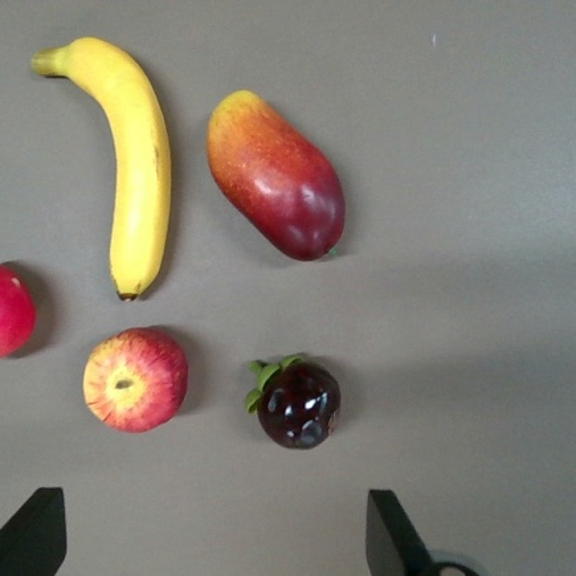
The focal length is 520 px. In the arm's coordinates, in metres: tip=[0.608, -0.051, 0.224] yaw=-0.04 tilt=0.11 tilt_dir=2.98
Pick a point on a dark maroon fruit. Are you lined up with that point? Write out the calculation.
Dark maroon fruit: at (294, 400)
Going straight down, the gripper lands at: (263, 394)
Offset right in the picture ≈ 0.021 m
Offset up in the picture ≈ -0.002 m
Picture right, in the arm's axes = (cos(yaw), sin(yaw)) = (cos(-0.04), sin(-0.04)) = (0.999, -0.040)
Picture up, in the arm's axes = (-sin(yaw), cos(yaw)) = (0.040, 0.999)
Move = offset right * picture right + offset up * picture up = 0.021 * (0.999, -0.040) + (-0.002) * (0.040, 0.999) = (0.021, -0.003) m
New position = tip + move = (0.608, -0.051) + (0.021, -0.003) = (0.629, -0.054) m
Length of the move = sqrt(0.021^2 + (-0.003)^2) = 0.021 m
Lined up (within 0.02 m)? 0.021 >= 0.02, so no
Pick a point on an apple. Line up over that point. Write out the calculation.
Apple: at (135, 370)
Going straight down, the gripper lands at: (263, 394)
Offset right in the picture ≈ -0.083 m
Offset up in the picture ≈ 0.020 m
Picture right, in the arm's axes = (cos(yaw), sin(yaw)) = (cos(-0.04), sin(-0.04)) = (0.999, -0.040)
Picture up, in the arm's axes = (-sin(yaw), cos(yaw)) = (0.040, 0.999)
Move = offset right * picture right + offset up * picture up = -0.083 * (0.999, -0.040) + 0.020 * (0.040, 0.999) = (-0.082, 0.023) m
New position = tip + move = (0.608, -0.051) + (-0.082, 0.023) = (0.526, -0.028) m
Length of the move = sqrt((-0.082)^2 + 0.023^2) = 0.085 m
Lined up before the move (within 0.02 m)? 0.085 >= 0.02, so no
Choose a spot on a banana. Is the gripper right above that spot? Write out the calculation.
Banana: at (92, 62)
Going straight down, the gripper lands at: (263, 394)
Offset right in the picture ≈ -0.114 m
Offset up in the picture ≈ 0.229 m
Picture right, in the arm's axes = (cos(yaw), sin(yaw)) = (cos(-0.04), sin(-0.04)) = (0.999, -0.040)
Picture up, in the arm's axes = (-sin(yaw), cos(yaw)) = (0.040, 0.999)
Move = offset right * picture right + offset up * picture up = -0.114 * (0.999, -0.040) + 0.229 * (0.040, 0.999) = (-0.105, 0.233) m
New position = tip + move = (0.608, -0.051) + (-0.105, 0.233) = (0.503, 0.182) m
Length of the move = sqrt((-0.105)^2 + 0.233^2) = 0.256 m
Lined up (within 0.02 m)? 0.256 >= 0.02, so no
